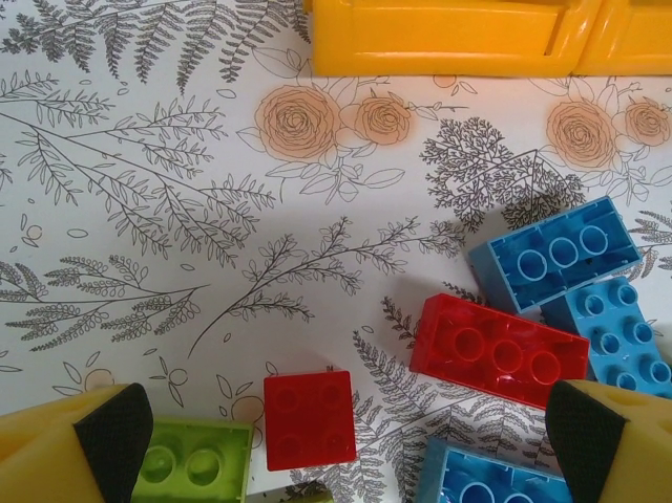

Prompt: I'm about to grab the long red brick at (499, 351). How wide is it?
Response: 0.031 m

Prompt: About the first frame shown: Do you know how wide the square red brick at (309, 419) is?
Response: 0.031 m

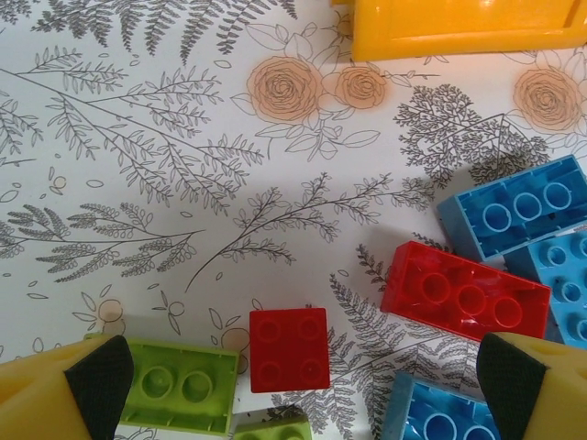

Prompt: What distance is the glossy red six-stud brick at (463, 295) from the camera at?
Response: 0.152 m

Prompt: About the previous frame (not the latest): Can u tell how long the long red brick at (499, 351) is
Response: 0.067 m

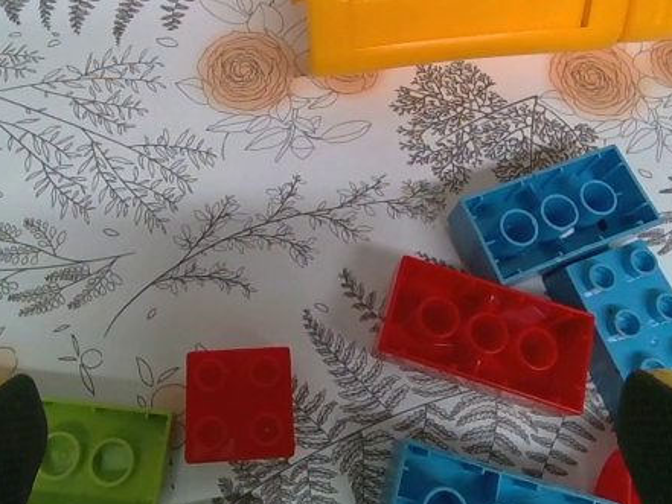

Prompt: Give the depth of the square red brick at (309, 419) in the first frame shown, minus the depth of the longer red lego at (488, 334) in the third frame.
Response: -0.044 m

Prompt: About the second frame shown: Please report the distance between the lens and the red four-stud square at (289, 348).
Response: 0.140 m

